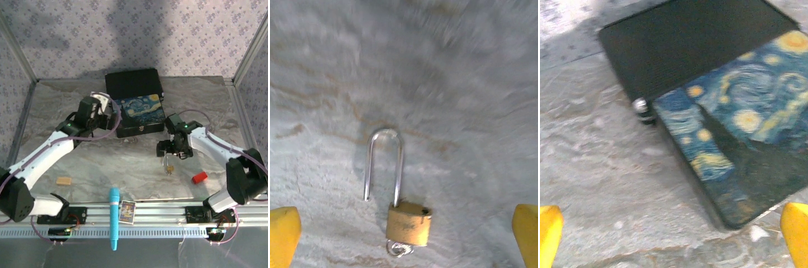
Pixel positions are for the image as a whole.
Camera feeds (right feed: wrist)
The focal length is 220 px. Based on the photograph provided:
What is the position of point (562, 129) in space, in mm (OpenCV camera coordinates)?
(-193, -7, 371)

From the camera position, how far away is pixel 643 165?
330 mm

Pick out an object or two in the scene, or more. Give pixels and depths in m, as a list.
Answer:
- silver latch [640,105]: 0.308 m

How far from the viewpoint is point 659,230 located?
28.5 centimetres

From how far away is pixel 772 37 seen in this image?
0.319m

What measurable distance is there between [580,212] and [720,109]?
0.237 meters

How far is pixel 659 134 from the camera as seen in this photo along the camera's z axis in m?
0.353

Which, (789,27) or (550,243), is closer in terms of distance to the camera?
(550,243)

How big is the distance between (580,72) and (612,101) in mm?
107

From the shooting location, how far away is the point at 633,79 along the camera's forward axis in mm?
328

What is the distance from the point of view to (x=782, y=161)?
23.4 cm

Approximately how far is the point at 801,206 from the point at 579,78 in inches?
17.19

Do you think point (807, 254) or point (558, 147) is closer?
point (807, 254)

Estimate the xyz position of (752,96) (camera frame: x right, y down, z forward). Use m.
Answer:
(0.098, -0.046, 0.275)

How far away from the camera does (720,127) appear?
0.259 metres

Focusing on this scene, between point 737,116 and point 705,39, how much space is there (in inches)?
6.39

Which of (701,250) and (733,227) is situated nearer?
(733,227)

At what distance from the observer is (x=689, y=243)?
0.276 m
